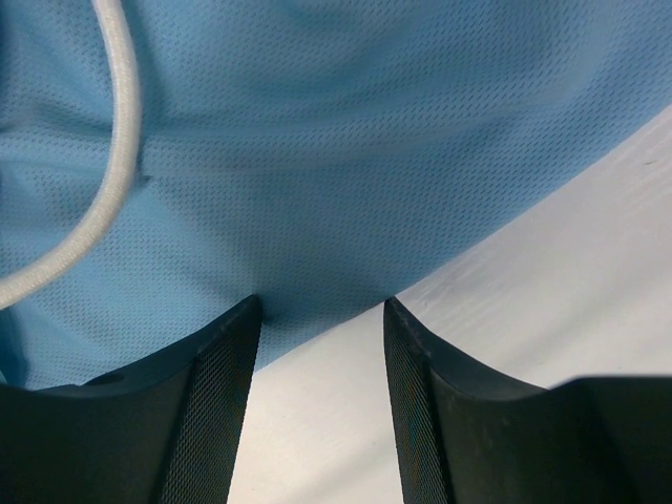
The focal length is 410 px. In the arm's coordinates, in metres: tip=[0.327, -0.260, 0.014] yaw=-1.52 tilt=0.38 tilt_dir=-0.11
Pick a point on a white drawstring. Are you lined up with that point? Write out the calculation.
White drawstring: pixel (17, 286)
Spot straight below the gripper: (319, 301)
Error right in the picture ≈ -0.092 m
Error up in the picture ≈ 0.020 m
Picture right, in the arm's axes = (cos(yaw), sin(yaw)) = (cos(-1.52), sin(-1.52)) = (0.051, -0.999)
Picture up, in the arm's axes = (-sin(yaw), cos(yaw)) = (0.999, 0.051)
Move = error right * picture right + error up * picture up = -0.092 * (0.051, -0.999) + 0.020 * (0.999, 0.051) = (0.015, 0.093) m
Target = tip + move = (0.327, -0.260) + (0.015, 0.093) = (0.342, -0.167) m
Distance to move = sqrt(0.015^2 + 0.093^2) = 0.094 m
Lined up (within 0.02 m)? 0.094 >= 0.02, so no
